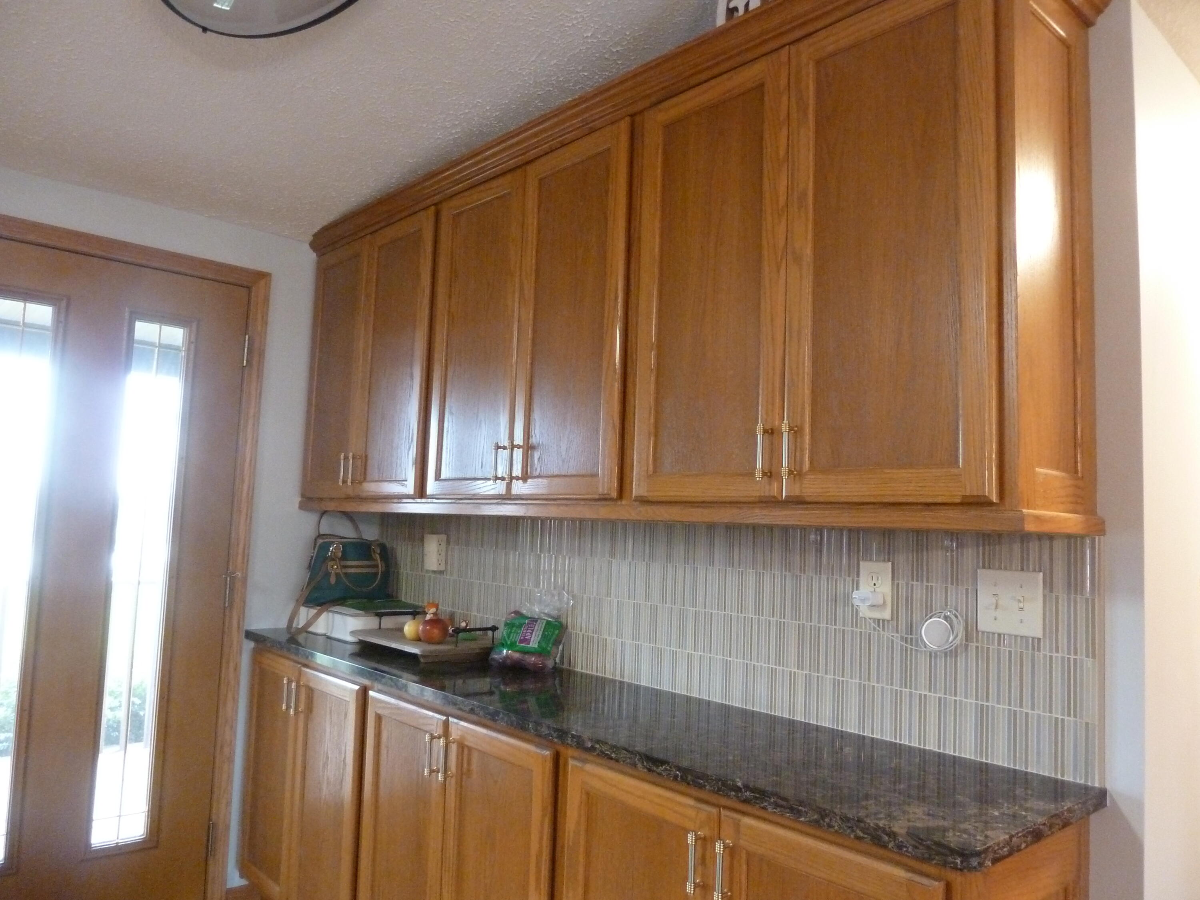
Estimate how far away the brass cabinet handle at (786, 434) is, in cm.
152.9
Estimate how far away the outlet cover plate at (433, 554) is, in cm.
294.3
